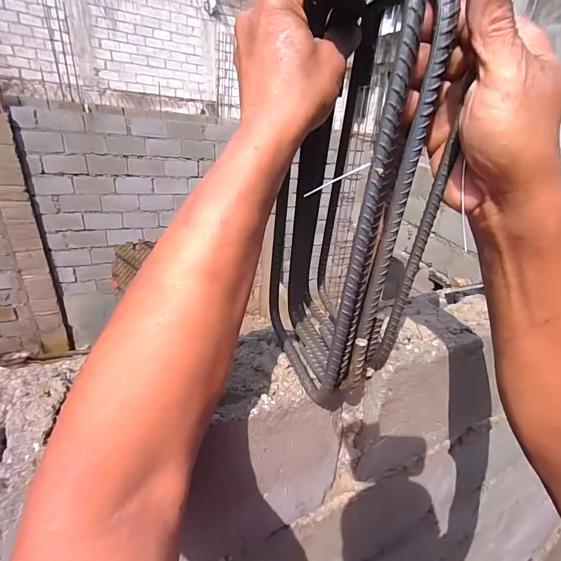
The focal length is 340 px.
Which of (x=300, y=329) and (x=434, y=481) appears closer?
(x=300, y=329)

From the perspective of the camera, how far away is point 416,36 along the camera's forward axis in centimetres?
16.4

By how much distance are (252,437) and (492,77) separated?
302 mm

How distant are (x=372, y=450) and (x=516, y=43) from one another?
0.39 meters

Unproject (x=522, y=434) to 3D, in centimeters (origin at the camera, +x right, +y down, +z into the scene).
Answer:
(19.9, 12.7, 26.1)

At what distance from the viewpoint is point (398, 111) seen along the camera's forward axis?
177 mm

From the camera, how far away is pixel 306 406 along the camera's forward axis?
1.011 ft

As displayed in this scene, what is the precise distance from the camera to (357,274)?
218mm

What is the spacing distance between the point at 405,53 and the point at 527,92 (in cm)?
6.8

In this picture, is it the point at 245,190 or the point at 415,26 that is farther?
the point at 245,190

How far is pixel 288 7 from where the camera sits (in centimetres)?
24.0

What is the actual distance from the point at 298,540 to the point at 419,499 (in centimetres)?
24.9

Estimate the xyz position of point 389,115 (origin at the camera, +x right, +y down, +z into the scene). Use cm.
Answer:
(5.8, -8.8, 17.9)

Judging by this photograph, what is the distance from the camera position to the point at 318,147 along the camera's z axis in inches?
12.96

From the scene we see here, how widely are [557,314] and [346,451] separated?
27.0cm

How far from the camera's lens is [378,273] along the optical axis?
0.25m

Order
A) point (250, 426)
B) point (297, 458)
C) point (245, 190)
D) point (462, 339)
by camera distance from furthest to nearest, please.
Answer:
point (462, 339)
point (297, 458)
point (250, 426)
point (245, 190)

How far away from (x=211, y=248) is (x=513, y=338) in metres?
0.22

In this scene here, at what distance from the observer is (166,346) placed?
19.4 cm

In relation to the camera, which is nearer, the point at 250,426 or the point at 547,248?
the point at 547,248

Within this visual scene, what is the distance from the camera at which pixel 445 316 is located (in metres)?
0.43

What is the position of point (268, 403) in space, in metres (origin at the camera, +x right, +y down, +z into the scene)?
(-0.009, 0.106, 0.293)

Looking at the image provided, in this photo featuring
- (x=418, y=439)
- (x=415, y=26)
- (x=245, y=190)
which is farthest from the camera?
(x=418, y=439)
